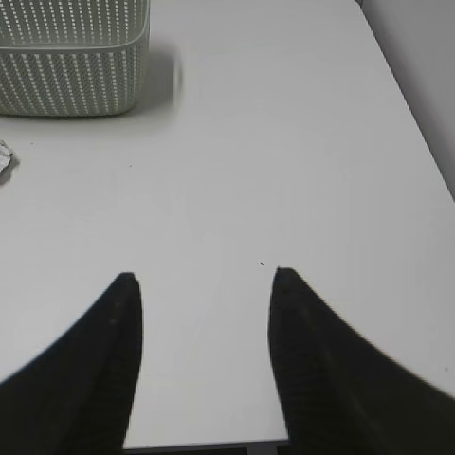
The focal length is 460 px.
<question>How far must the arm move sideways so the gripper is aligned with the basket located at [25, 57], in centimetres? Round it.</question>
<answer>Left 16 centimetres</answer>
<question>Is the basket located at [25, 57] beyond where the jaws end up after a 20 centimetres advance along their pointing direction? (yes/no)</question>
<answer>Yes</answer>
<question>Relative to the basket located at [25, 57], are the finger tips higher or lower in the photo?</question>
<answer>Lower</answer>
